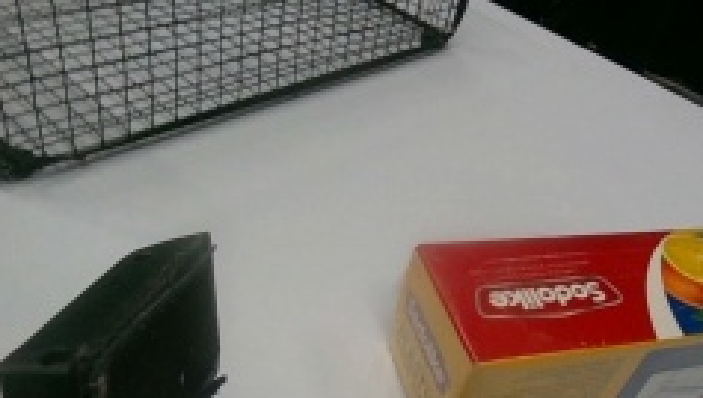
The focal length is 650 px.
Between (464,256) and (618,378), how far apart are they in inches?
2.49

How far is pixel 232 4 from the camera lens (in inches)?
18.41

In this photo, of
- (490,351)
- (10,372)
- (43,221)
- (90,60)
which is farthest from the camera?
(90,60)

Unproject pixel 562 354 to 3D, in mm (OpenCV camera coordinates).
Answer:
(62, 46, 182)

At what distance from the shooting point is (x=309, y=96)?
383mm

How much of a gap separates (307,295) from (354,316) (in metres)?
0.02

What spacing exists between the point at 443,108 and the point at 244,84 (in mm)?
120

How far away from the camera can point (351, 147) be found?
348mm

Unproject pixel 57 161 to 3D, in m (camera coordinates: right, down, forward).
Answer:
(-0.126, -0.015, 0.290)

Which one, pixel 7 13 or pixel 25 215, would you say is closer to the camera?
pixel 25 215

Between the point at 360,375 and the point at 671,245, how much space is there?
0.13m

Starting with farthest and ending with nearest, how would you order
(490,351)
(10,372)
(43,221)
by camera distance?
1. (43,221)
2. (490,351)
3. (10,372)

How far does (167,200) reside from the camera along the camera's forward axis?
28.9 centimetres

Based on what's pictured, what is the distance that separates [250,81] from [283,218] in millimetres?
122

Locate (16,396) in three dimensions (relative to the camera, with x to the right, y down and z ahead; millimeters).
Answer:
(-32, 19, 62)

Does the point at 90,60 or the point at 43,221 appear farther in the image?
the point at 90,60

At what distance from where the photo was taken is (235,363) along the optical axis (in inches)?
8.86

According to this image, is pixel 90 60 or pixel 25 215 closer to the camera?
pixel 25 215

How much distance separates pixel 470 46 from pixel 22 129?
30.8 centimetres

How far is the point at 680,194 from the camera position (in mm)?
365

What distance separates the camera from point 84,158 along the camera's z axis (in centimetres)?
30.1

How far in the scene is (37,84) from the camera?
345mm

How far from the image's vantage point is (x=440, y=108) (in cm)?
39.9
